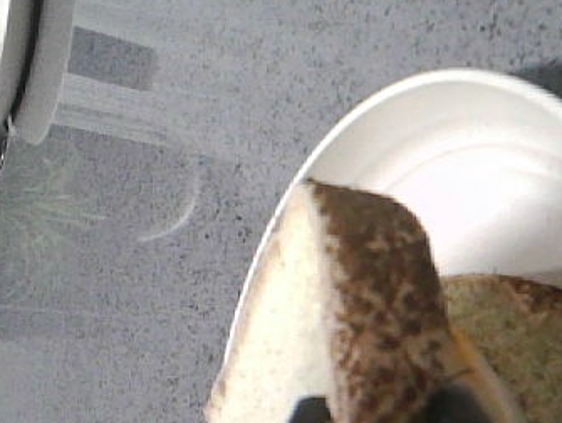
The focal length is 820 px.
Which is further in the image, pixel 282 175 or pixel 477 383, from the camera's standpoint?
pixel 282 175

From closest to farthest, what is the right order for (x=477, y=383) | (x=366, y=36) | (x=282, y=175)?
1. (x=477, y=383)
2. (x=366, y=36)
3. (x=282, y=175)

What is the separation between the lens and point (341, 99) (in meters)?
0.26

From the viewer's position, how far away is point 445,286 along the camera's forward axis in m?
0.17

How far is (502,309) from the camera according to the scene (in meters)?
0.15

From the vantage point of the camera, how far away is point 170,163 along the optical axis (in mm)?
406

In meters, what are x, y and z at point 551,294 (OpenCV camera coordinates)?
(0.049, 0.015, 0.147)

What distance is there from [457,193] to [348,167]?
0.134ft

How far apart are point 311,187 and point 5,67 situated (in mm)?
840

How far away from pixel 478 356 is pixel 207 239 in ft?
0.74

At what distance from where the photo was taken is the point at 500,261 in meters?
0.18

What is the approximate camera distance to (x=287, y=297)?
0.14 m

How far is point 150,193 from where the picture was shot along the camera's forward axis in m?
0.43

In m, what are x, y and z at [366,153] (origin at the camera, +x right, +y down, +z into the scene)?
(0.023, -0.015, 0.220)

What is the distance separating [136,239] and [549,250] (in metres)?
0.30

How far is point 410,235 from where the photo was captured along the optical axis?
0.381 ft

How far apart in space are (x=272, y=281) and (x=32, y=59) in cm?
76.9

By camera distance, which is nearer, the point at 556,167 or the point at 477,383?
the point at 477,383

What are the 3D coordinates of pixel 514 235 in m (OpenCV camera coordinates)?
(0.051, 0.005, 0.178)

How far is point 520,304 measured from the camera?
14.8cm

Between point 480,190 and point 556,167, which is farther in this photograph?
point 480,190

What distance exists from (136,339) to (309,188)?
29.8 cm

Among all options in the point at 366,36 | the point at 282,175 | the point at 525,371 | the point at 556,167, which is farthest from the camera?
the point at 282,175
